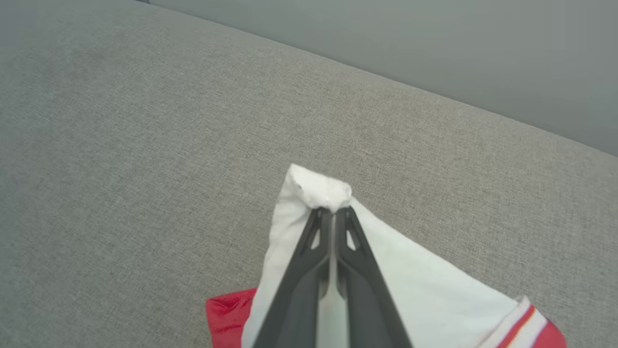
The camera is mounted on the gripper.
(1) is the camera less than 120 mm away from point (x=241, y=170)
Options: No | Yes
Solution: No
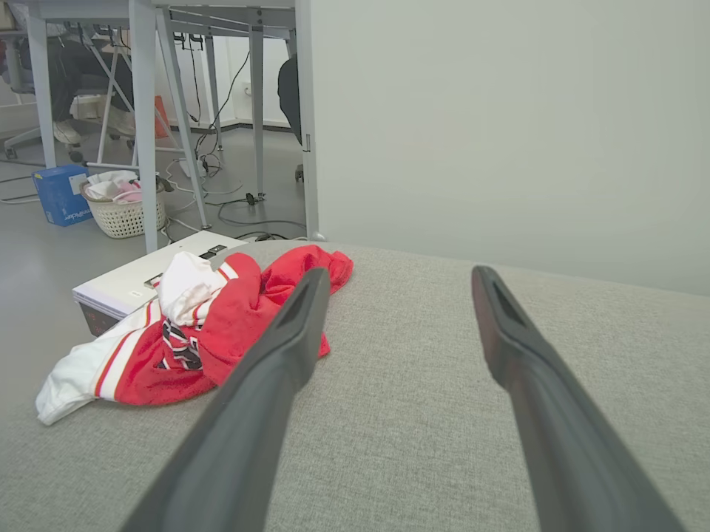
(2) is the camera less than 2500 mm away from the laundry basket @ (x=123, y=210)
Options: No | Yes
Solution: Yes
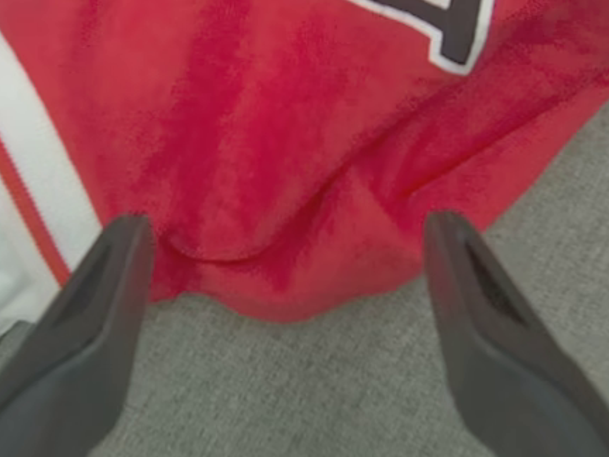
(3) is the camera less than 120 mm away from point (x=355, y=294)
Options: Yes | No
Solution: No
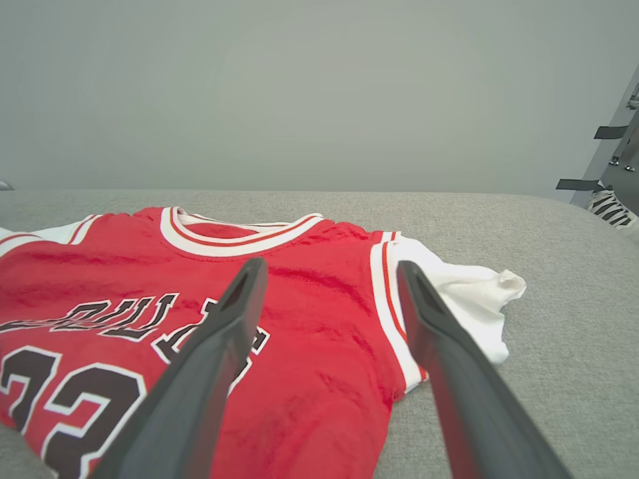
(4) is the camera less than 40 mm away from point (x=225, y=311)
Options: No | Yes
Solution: No
